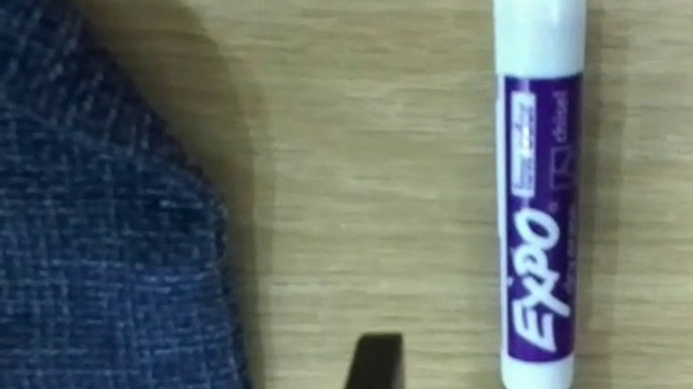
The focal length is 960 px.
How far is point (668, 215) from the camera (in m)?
0.22
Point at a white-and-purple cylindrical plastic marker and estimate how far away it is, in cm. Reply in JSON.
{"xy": [539, 0], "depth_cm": 18.3}
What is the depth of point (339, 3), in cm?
19.7
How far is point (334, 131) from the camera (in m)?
0.21
